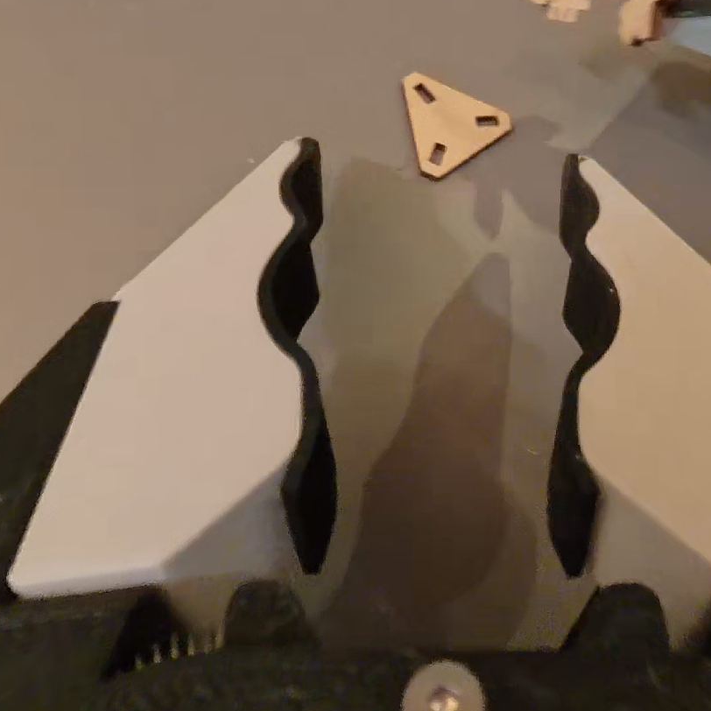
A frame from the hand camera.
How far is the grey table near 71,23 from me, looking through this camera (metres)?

0.163

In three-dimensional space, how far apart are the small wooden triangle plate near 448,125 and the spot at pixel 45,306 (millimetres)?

97

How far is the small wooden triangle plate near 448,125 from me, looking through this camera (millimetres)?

168

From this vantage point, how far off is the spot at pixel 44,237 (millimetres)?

152

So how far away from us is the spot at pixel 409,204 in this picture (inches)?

6.5

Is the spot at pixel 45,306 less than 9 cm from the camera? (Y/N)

N

